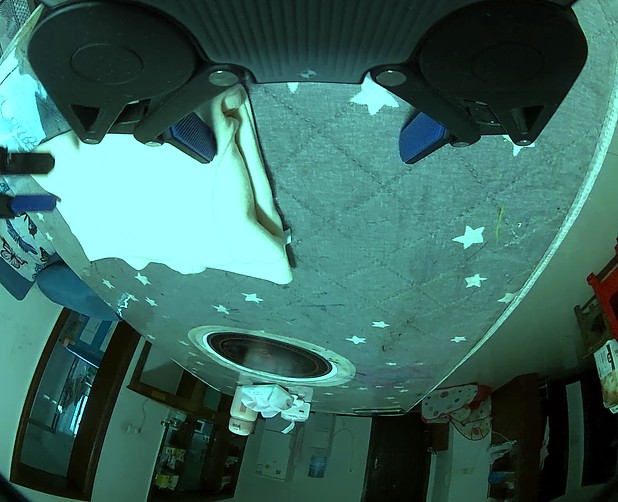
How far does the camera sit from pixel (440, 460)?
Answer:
Its depth is about 111.0 inches.
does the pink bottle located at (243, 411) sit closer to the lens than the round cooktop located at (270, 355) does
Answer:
no
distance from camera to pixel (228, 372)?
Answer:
Roughly 25.3 inches from the viewpoint.
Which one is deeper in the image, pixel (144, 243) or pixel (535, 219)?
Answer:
It would be pixel (144, 243).
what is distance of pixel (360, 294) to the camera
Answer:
10.8 inches or so.
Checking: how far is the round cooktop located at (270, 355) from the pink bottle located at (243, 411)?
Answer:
My estimate is 14.5 inches.
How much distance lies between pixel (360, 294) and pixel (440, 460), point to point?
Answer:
About 179.8 inches apart.
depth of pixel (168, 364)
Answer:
It's 98.1 inches away.
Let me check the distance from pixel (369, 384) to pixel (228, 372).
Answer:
About 13.7 inches apart.
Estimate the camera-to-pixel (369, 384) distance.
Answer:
Maybe 20.7 inches.
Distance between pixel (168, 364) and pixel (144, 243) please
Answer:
Around 115.6 inches.
